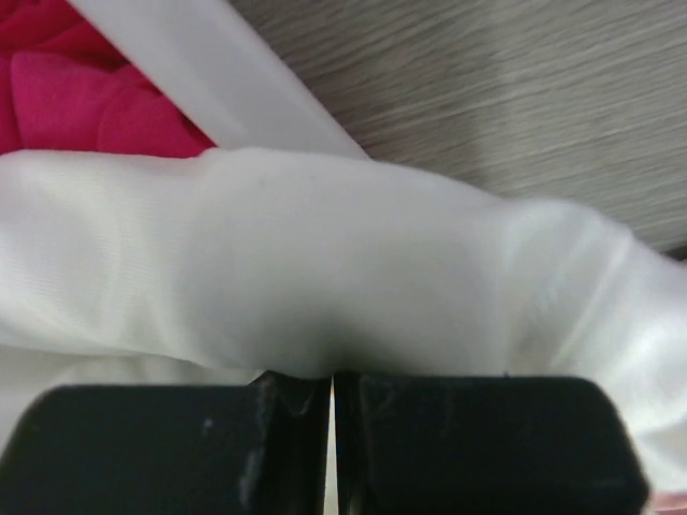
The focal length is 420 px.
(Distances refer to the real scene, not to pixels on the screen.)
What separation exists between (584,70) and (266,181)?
0.119 meters

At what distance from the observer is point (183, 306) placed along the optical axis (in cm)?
9.6

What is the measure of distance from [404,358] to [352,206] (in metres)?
0.034

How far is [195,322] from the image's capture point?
9.6 centimetres

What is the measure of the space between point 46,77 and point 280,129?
8.7 centimetres

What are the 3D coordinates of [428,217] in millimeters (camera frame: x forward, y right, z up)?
(88, 18, 9)

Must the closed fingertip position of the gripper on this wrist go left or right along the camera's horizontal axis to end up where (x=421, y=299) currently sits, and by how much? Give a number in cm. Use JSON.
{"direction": "right", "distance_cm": 1.9}

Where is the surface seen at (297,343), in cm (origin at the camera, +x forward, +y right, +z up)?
(8.9, -1.0, -1.8)

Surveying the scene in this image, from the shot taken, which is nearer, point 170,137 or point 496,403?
point 496,403

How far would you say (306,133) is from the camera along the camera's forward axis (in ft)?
0.448

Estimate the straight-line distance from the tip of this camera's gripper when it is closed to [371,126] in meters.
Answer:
0.072

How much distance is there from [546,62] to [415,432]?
15.1cm

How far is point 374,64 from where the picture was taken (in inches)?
5.97

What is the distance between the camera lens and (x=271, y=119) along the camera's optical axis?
0.136m

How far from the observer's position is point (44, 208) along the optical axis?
0.106 m

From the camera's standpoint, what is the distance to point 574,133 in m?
0.152

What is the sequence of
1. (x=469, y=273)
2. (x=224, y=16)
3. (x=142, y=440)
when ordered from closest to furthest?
1. (x=142, y=440)
2. (x=469, y=273)
3. (x=224, y=16)

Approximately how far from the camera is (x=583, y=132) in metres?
0.152

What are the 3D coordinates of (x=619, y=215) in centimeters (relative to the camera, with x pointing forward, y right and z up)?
(16.4, 10.8, 1.8)

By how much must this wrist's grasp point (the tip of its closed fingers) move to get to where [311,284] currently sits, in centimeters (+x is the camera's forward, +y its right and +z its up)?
(-6.2, -0.3, 1.3)

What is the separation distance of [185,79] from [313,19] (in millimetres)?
50

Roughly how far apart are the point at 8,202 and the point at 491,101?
152 mm

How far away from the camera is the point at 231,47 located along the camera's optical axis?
132mm

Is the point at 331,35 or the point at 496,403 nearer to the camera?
the point at 496,403

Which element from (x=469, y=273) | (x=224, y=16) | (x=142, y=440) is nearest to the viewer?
(x=142, y=440)

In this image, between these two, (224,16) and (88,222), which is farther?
(224,16)
